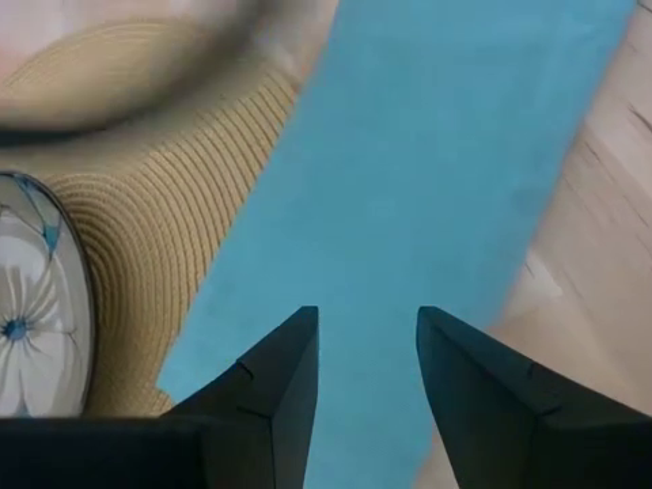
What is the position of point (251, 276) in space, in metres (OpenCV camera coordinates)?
(-0.036, 0.015, 0.211)

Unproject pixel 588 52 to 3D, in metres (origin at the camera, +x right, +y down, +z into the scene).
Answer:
(0.107, -0.078, 0.177)

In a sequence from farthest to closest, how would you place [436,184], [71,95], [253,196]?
[71,95], [253,196], [436,184]

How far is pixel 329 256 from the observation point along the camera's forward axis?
7.88 inches

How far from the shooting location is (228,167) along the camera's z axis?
0.753 feet

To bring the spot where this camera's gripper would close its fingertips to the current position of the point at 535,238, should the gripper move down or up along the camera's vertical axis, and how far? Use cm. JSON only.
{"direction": "up", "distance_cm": 2.1}

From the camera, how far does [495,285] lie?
174 mm

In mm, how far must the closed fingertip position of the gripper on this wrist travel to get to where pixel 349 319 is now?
83

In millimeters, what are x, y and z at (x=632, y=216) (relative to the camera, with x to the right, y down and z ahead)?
(113, -10, 162)

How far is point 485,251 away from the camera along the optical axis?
177 millimetres

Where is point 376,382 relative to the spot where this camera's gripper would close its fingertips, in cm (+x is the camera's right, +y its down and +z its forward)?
(1.1, 3.8, 7.3)

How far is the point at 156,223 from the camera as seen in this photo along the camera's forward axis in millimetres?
240

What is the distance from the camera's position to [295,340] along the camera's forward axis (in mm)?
84

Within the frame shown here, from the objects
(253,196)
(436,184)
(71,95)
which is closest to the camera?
(436,184)

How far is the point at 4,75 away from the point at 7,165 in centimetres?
7.6

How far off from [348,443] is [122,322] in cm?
13.6

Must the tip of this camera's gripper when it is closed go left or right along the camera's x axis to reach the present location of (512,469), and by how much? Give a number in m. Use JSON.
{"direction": "right", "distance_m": 0.017}

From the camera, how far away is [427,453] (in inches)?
6.72

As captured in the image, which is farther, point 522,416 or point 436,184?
point 436,184

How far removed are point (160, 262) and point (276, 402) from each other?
19.2 centimetres

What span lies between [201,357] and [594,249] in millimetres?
176

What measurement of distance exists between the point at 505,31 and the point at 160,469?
8.35 inches

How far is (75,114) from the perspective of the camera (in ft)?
0.924

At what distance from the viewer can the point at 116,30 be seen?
11.16 inches

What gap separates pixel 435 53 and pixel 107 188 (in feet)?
0.641

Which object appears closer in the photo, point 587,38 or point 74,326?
point 587,38
